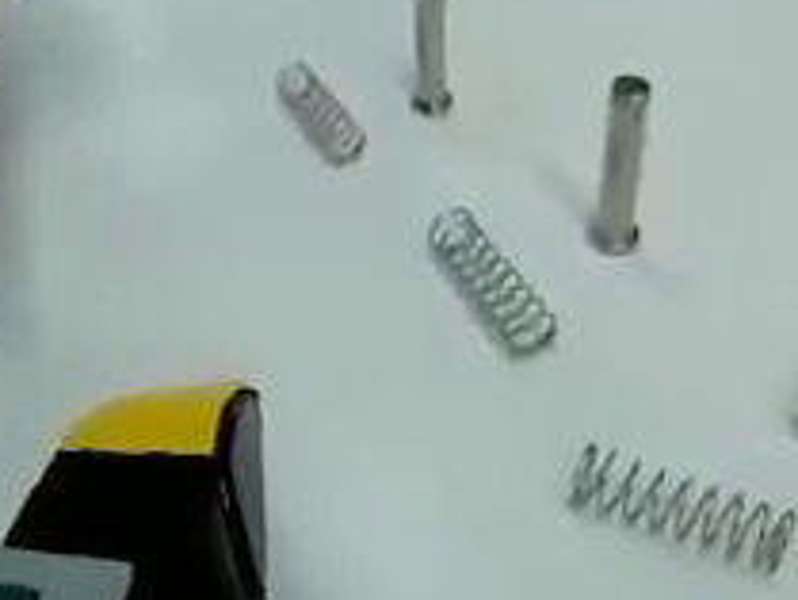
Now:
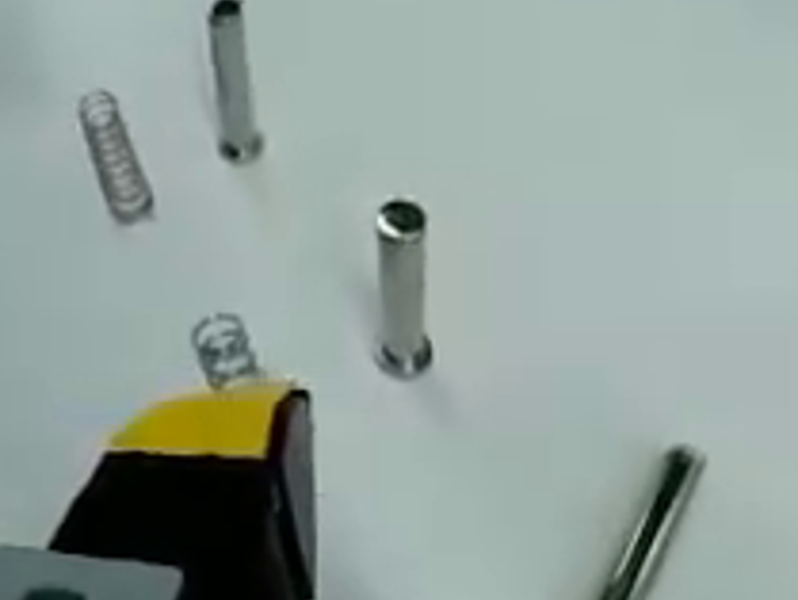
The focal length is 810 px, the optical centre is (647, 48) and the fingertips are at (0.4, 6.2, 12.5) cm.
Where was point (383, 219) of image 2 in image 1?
[616, 89]
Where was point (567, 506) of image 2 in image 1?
[776, 332]
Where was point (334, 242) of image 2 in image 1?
[535, 163]
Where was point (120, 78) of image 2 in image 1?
[309, 56]
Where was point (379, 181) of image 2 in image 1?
[561, 121]
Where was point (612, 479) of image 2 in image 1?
out of view
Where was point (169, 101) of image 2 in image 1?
[355, 74]
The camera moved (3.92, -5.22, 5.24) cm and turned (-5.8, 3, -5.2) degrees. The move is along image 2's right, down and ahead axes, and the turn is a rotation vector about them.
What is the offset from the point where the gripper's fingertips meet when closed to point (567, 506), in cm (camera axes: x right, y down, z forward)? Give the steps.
Match in image 1: (776, 332)
Lens distortion: too large to triangulate
Estimated depth ≈ 18.0 cm
Right of the camera ≈ -2.0 cm
Down from the camera ≈ 11.6 cm
Offset = (right, down, depth) - fingertips = (-2.0, 11.6, 18.0) - (0.4, 6.2, 12.5) = (-2.4, 5.4, 5.5) cm
Is that point where the fingertips would close? no
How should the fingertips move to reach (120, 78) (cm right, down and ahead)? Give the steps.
Match in image 1: (309, 56)
Lens distortion: too large to triangulate
Estimated depth ≈ 26.4 cm
Right of the camera ≈ -20.3 cm
Down from the camera ≈ 1.2 cm
Offset = (right, down, depth) - fingertips = (-20.3, 1.2, 26.4) - (0.4, 6.2, 12.5) = (-20.7, -5.0, 13.9) cm
Is that point where the fingertips would close? no
